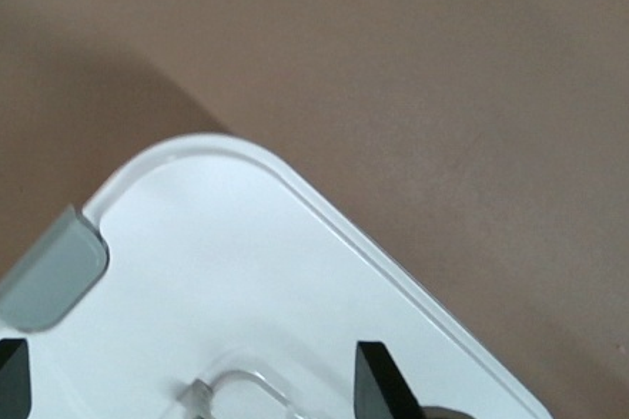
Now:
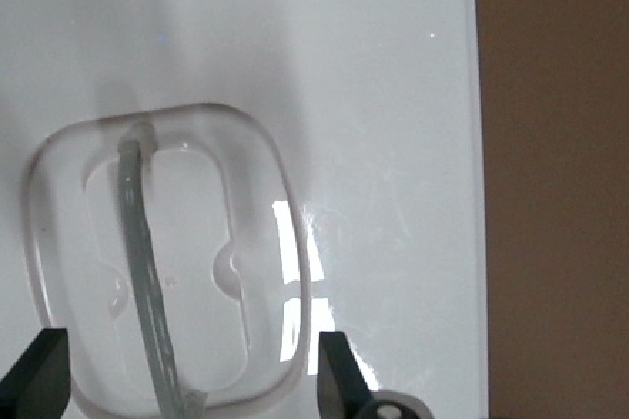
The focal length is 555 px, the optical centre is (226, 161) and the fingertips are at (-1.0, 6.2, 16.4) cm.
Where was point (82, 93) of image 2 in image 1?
[155, 397]
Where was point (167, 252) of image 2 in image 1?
out of view
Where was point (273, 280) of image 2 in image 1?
[329, 406]
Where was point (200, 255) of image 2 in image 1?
out of view
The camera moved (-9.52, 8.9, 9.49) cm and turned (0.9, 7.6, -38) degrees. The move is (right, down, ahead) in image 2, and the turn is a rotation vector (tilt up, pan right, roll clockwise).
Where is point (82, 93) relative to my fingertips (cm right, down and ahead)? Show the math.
In image 1: (155, 397)
Lens distortion: small
Without the rotation = (155, 397) rotated by (-0.9, -7.6, 38) degrees = (-59, 294)
Shift in y = 294 - 93 = 201 px
Pixels from centre = 294 - 161 = 133 px
Depth = (focal length · move down - pixels from centre · move ahead) / shift = (555 · 8.9 - 133 · 9.49) / 201 = (4939.5 - 1262.17) / 201 = 3677.33 / 201 = 18.3 cm
Right of the camera = (x - centre x) · depth / focal length = (82 - 226) · 18.3 / 555 = -4.7 cm
Down from the camera = (y - centre y) · depth / focal length = (93 - 161) · 18.3 / 555 = -2.2 cm
Offset = (right, down, depth) - fingertips = (-4.7, -2.2, 18.3) - (-1.0, 6.2, 16.4) = (-3.7, -8.4, 1.9) cm
Between the fingers? no
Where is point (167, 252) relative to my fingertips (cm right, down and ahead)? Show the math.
In image 1: out of view, so can't triangulate
Depth ≈ 19.6 cm
Right of the camera = (x - centre x) · depth / focal length = (167 - 226) · 19.6 / 555 = -2.1 cm
Down from the camera = (y - centre y) · depth / focal length = (252 - 161) · 19.6 / 555 = 3.2 cm
Offset = (right, down, depth) - fingertips = (-2.1, 3.2, 19.6) - (-1.0, 6.2, 16.4) = (-1.1, -3.0, 3.2) cm
Between the fingers? no
